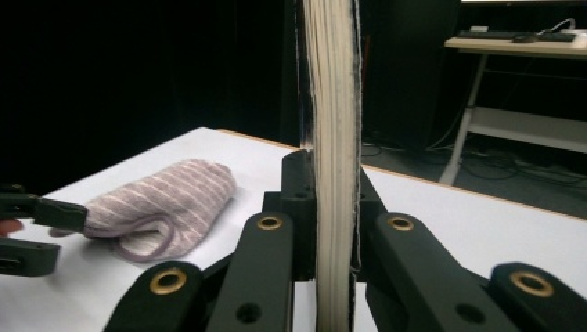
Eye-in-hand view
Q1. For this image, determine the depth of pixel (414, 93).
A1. 62 inches

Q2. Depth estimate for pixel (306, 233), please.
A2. 3 inches

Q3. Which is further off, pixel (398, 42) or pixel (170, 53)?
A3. pixel (398, 42)

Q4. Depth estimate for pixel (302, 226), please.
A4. 3 inches

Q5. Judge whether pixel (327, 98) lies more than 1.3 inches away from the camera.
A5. yes

